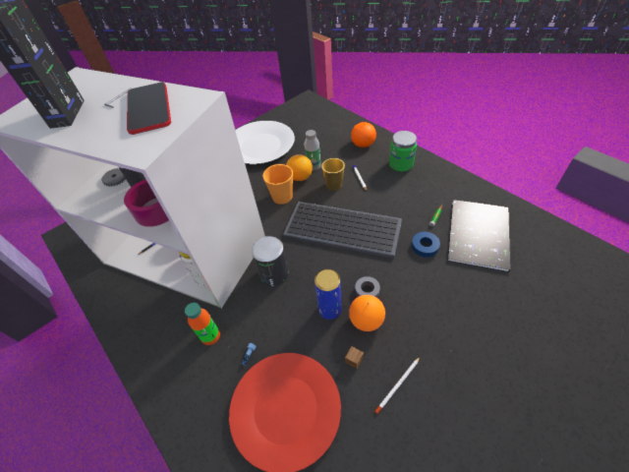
From the viewpoint, the keyboard at column 344, row 229 is farther than the can at column 270, row 261 by approximately 159 millimeters.
The camera sees the book at column 480, row 236 at a depth of 953 millimeters.
Along the camera's viewing axis, the cube at column 354, row 357 is 760 millimeters out.
The nearer to the camera, of the spot at pixel column 315, row 338 and the spot at pixel column 287, row 26, is the spot at pixel column 315, row 338.
The extra depth of the spot at pixel column 501, row 175 over the spot at pixel column 529, row 256 is 1247 millimeters.
Between the spot at pixel column 538, row 164 and the spot at pixel column 346, row 213, the nearer to the camera turns out to be the spot at pixel column 346, row 213.
Measured in 3D, the distance from the cube at column 354, row 357 to the book at column 480, row 236 is 466 millimeters.
